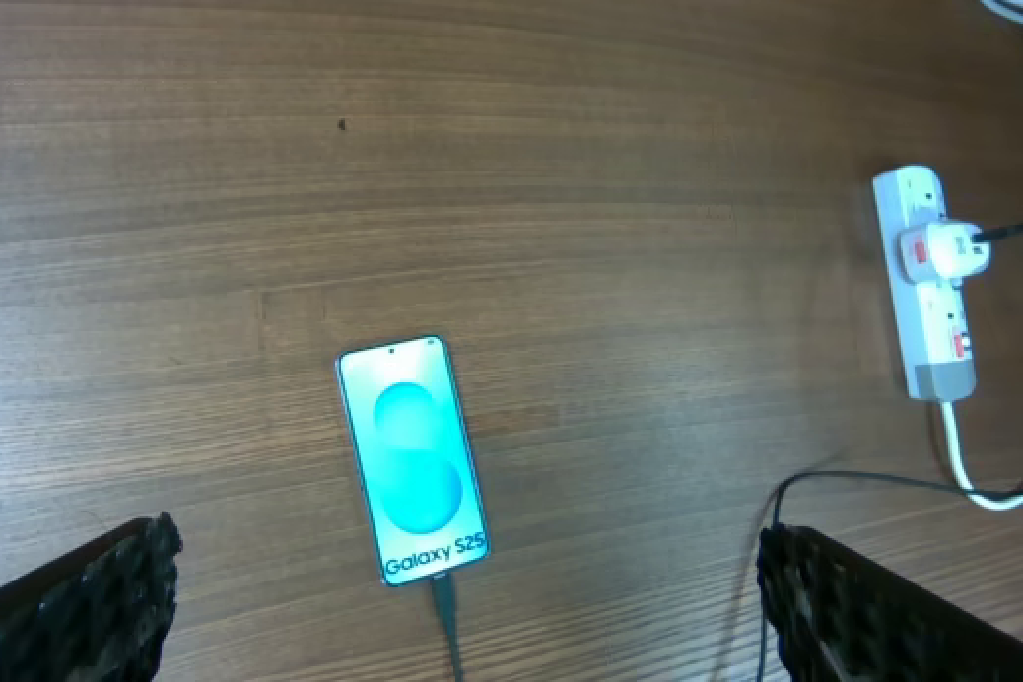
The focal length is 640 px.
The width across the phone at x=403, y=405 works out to 0.068 m.
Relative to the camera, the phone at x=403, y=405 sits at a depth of 0.399 m.
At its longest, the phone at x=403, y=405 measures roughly 0.143 m.
